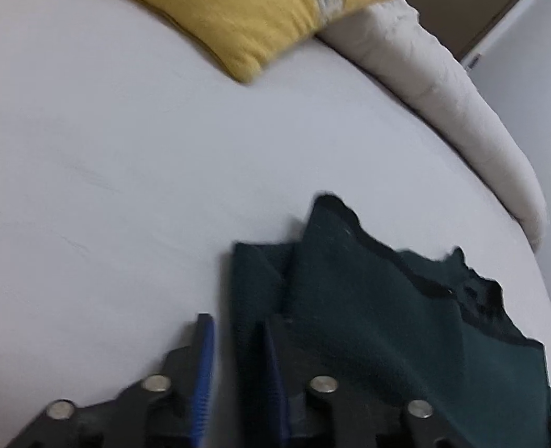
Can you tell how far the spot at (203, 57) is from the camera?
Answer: Approximately 24.5 cm.
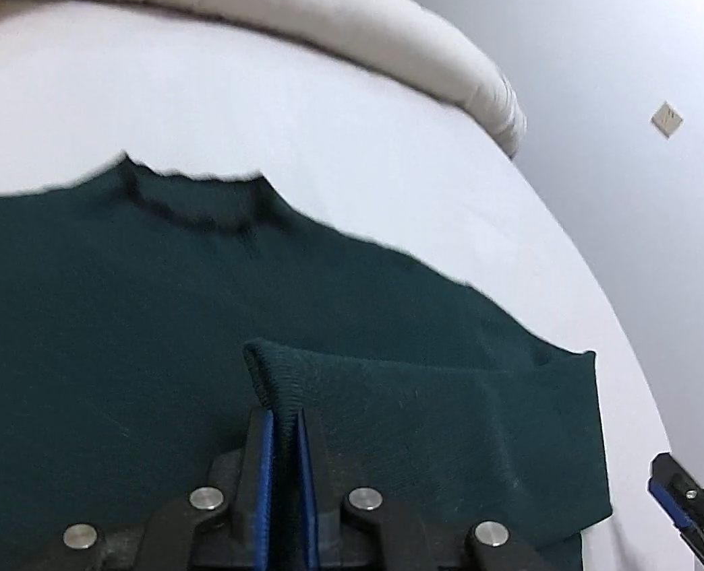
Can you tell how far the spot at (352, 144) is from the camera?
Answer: Approximately 40.3 cm.
